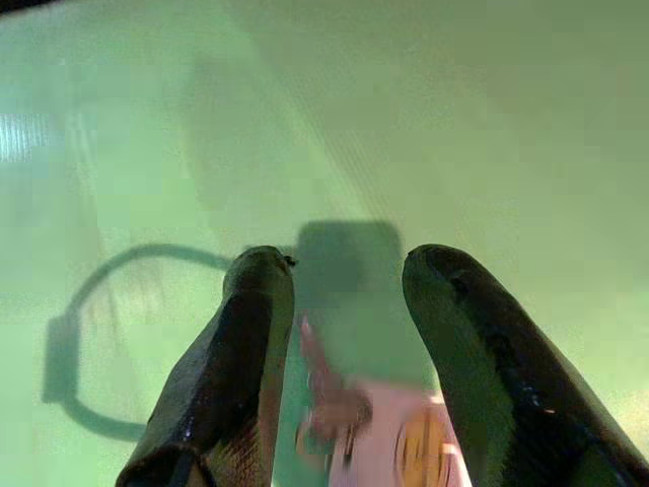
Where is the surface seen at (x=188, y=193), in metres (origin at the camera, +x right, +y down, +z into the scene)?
(-0.068, -0.023, 0.201)

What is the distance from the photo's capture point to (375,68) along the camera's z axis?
23.9 centimetres

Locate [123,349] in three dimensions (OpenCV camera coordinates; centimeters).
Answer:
(-8.3, 4.4, 16.6)

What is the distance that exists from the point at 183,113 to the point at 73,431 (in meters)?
0.160

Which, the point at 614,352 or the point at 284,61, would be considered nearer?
the point at 614,352

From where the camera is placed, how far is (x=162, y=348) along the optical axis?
0.543 ft

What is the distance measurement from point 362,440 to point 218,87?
197mm

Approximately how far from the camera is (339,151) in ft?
0.695

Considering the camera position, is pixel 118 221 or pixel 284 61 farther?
pixel 284 61

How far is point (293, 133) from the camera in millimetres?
218

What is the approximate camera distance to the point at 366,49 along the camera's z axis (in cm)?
24.7

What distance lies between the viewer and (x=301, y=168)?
0.679ft

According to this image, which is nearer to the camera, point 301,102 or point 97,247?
point 97,247

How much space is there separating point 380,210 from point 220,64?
136 mm

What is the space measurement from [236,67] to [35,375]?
0.609 ft

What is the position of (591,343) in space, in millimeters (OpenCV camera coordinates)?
(106, 41, 164)

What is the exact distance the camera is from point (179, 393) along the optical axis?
6.1 cm

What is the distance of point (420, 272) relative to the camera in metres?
0.093

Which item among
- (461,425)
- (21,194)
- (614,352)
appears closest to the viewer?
(461,425)

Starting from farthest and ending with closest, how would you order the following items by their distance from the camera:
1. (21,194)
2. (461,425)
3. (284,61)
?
(284,61) → (21,194) → (461,425)

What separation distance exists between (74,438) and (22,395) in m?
0.029

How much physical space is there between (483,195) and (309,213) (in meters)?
0.084

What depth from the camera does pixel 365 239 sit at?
188 millimetres
